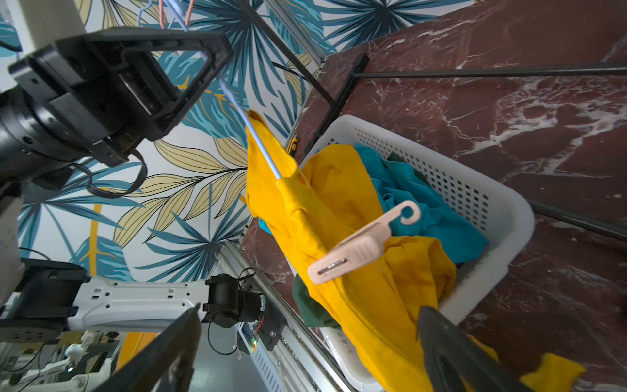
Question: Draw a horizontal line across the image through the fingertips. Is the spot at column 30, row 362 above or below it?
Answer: below

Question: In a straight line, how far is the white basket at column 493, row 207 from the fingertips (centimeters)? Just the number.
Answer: 25.7

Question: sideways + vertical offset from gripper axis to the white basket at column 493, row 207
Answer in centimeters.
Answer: right 20.5, then down 3.5

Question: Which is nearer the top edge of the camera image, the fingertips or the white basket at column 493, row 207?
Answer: the white basket at column 493, row 207

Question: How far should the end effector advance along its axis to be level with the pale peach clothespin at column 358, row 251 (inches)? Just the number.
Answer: 1.8

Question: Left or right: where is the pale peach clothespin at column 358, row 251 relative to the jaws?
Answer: right

